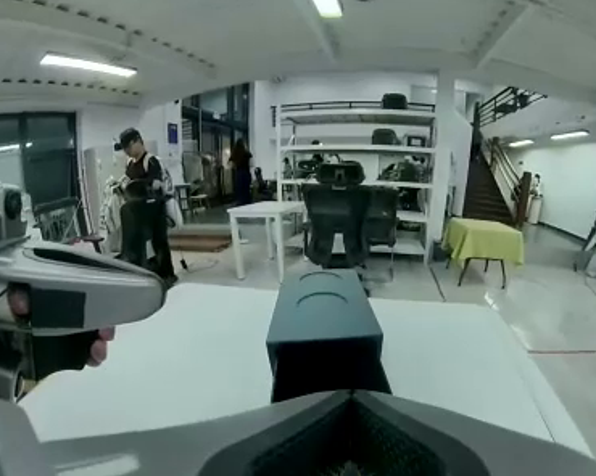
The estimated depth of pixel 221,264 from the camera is 321.6 centimeters.
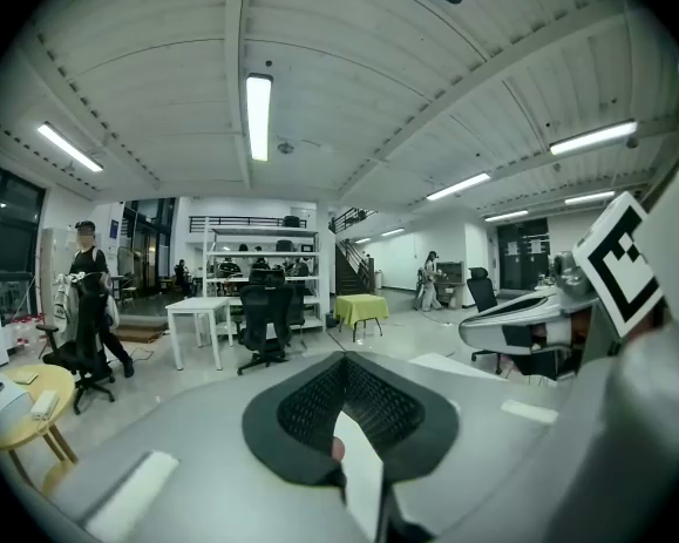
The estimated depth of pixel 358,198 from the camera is 393.2 centimeters.
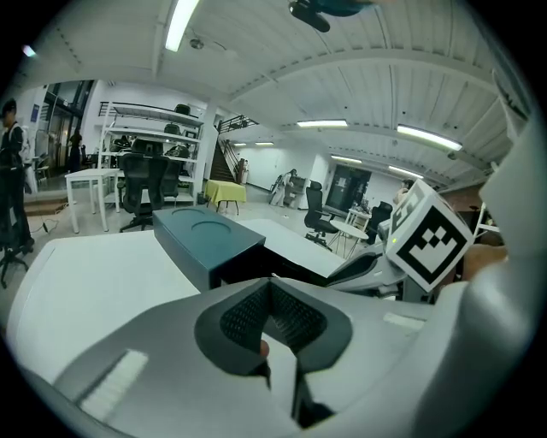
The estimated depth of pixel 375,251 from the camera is 15.4 centimeters.
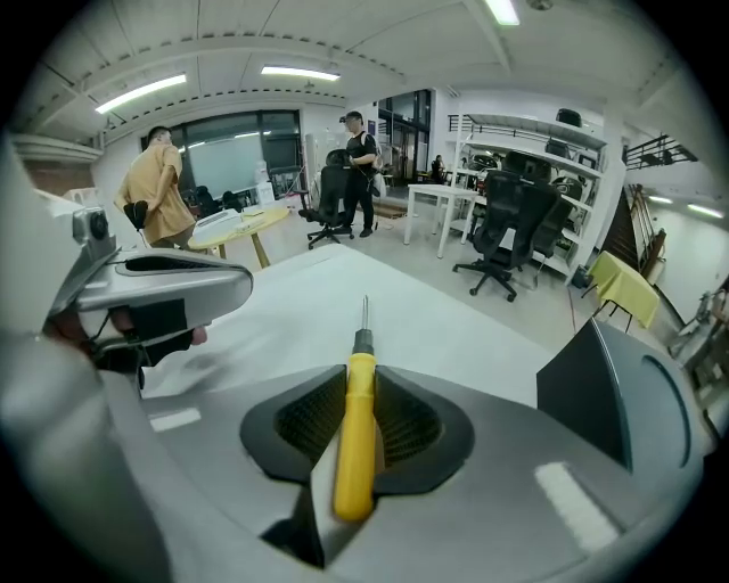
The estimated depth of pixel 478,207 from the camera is 243.7 centimeters.
